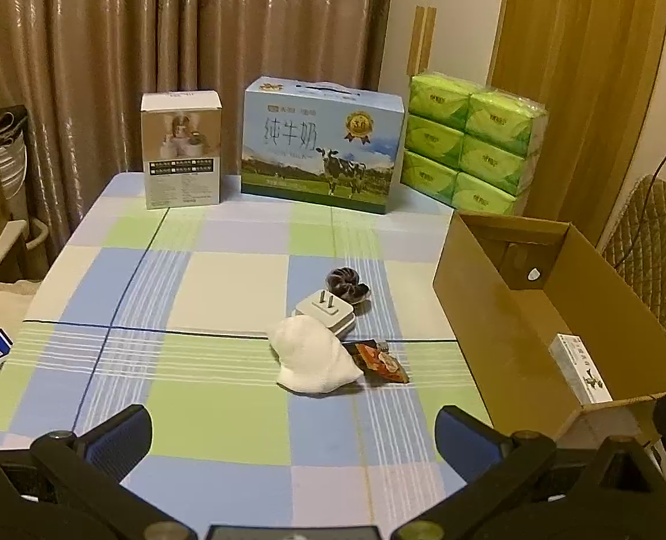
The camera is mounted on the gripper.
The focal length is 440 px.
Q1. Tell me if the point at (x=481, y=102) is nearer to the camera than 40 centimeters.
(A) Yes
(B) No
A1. B

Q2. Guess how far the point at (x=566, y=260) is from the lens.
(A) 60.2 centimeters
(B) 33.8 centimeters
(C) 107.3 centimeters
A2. A

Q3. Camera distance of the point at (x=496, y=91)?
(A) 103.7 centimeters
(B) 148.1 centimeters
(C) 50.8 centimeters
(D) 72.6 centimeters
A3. D

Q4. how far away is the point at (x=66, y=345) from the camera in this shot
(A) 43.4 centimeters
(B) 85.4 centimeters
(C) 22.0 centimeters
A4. A

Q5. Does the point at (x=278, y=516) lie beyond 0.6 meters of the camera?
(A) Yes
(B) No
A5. B

